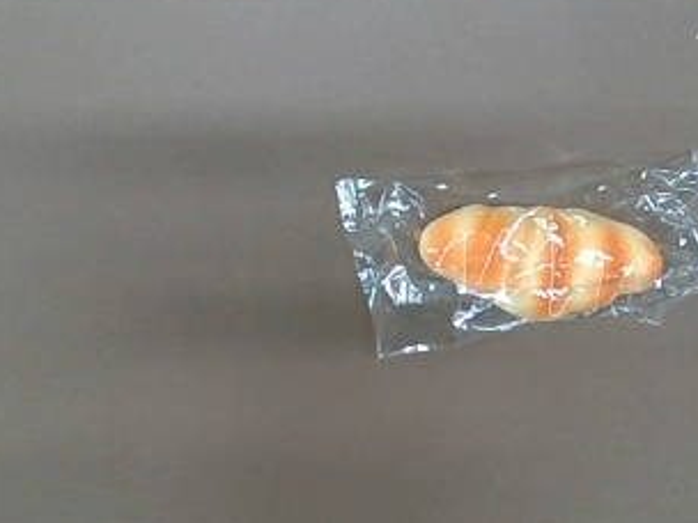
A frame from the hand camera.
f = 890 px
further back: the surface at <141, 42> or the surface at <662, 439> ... the surface at <662, 439>
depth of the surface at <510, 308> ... 491mm
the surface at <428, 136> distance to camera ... 486mm
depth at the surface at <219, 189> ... 491mm
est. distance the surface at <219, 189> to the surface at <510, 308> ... 173mm
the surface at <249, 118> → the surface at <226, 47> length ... 40mm
